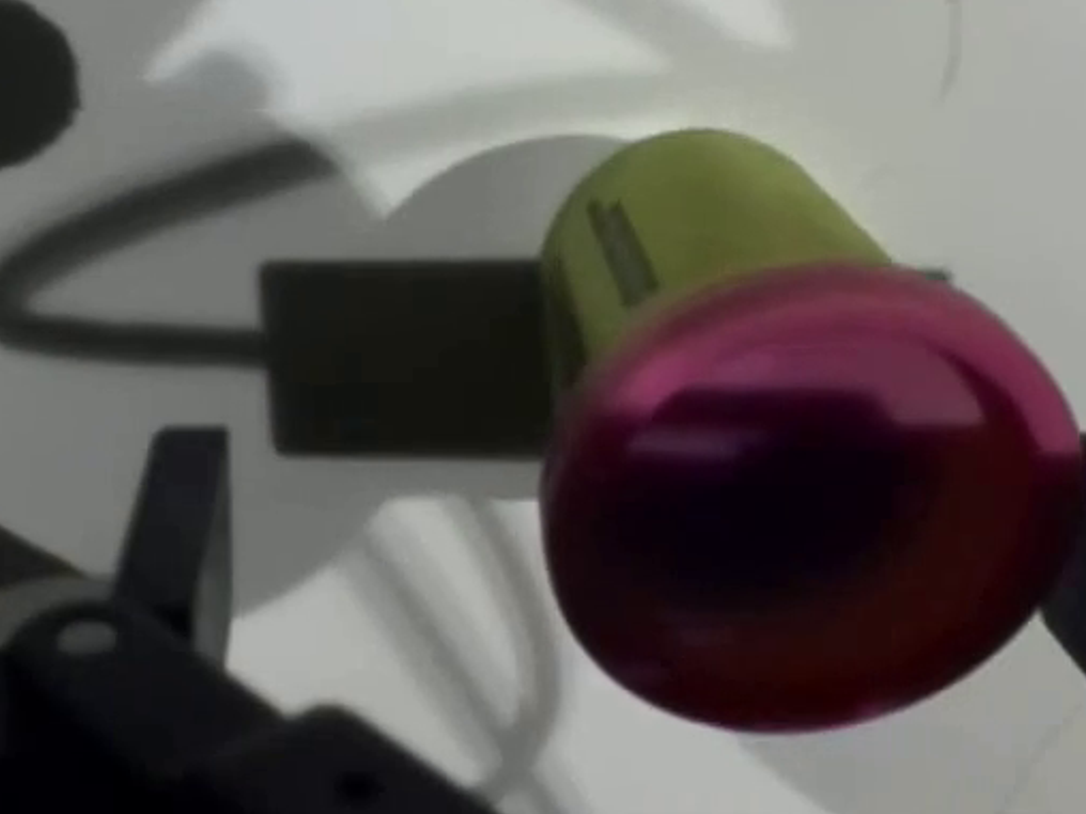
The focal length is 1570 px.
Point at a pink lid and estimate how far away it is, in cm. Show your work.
Position in the image: (813, 494)
Opposite edges: (570, 618), (1050, 379)
Size in pixels = √((1050 - 570)² + (618 - 379)²) = 536 px
Actual size ≈ 5.0 cm
Depth = focal length · actual size / size in pixels = 1570 · 5.0 / 536 = 14.6 cm
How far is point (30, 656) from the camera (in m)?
0.112
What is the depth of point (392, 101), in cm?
18.9
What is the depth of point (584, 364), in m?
0.167
